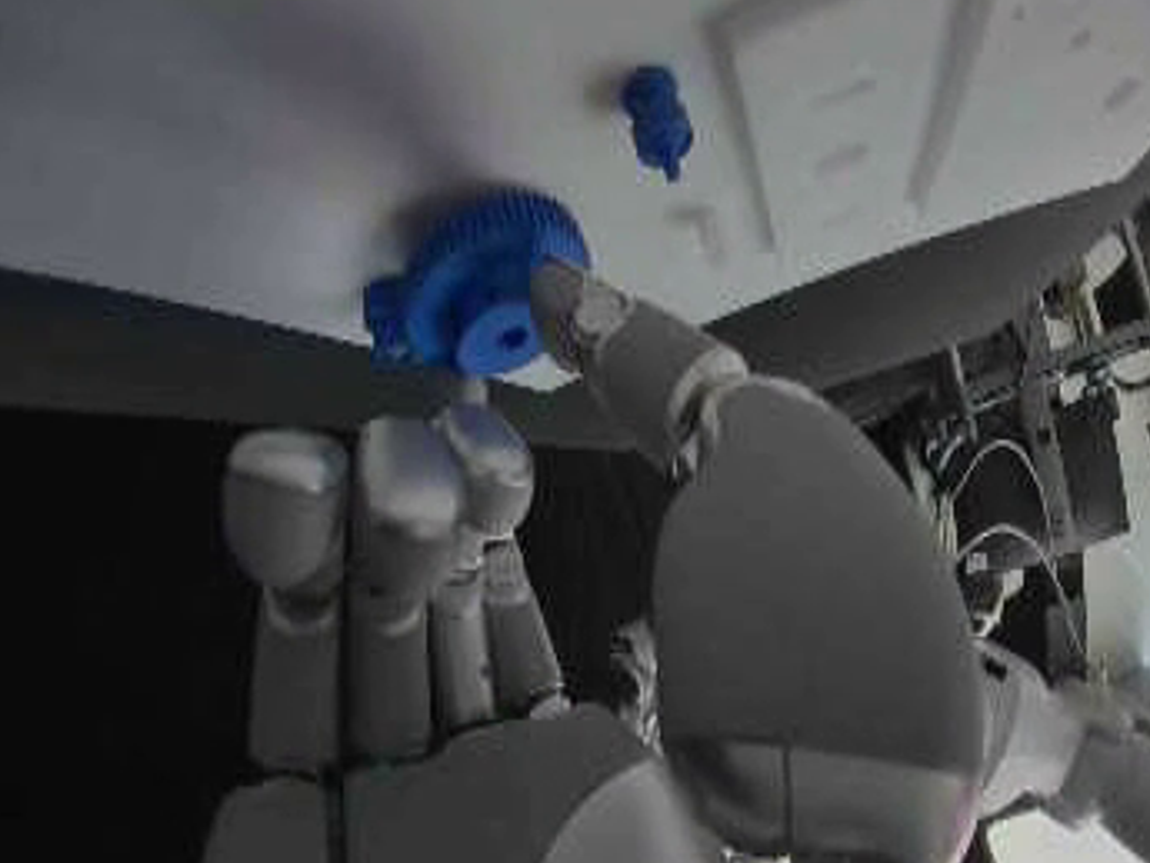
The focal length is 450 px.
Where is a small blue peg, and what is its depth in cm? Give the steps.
Location: (658, 118)
Edge pixels: (639, 69), (678, 179)
Span in pixels = √((678 − 639)² + (179 − 69)²) = 117 px
Actual span ≈ 2.3 cm
Distance = focal length × actual span / span in pixels = 450 × 2.3 / 117 = 8.8 cm
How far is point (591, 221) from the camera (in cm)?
14.0
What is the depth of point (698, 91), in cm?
9.5
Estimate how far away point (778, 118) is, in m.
0.097
